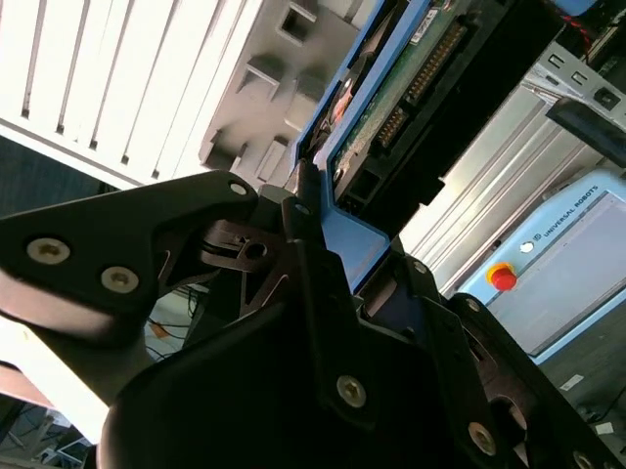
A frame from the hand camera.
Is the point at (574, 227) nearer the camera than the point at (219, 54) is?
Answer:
No
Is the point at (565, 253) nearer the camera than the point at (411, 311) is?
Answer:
No
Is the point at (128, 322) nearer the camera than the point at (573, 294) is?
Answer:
Yes
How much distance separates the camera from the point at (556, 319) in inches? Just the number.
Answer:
22.6
